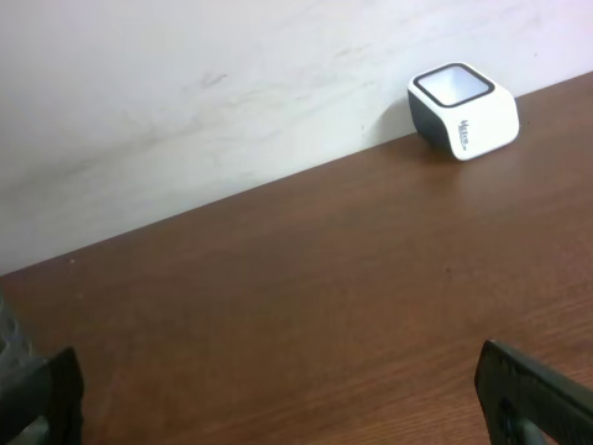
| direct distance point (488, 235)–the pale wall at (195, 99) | 16.3 in |
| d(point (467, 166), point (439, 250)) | 6.4 in |
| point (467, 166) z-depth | 19.1 in |
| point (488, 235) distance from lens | 14.6 in |
